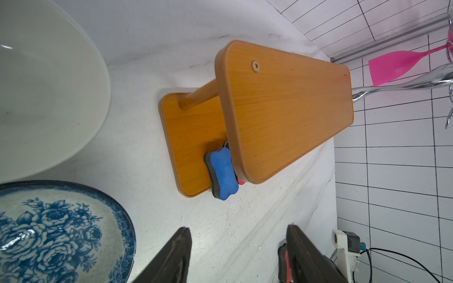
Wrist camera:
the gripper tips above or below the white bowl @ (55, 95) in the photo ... below
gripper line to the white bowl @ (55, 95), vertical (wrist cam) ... 0.058 m up
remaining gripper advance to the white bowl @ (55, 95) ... 0.084 m
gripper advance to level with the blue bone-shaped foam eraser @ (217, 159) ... 0.133 m
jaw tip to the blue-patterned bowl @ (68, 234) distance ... 0.159 m
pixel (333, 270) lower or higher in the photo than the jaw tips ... lower
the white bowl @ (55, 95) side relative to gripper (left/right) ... left
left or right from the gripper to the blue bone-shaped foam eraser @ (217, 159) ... left
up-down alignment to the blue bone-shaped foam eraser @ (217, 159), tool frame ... 0.037 m down
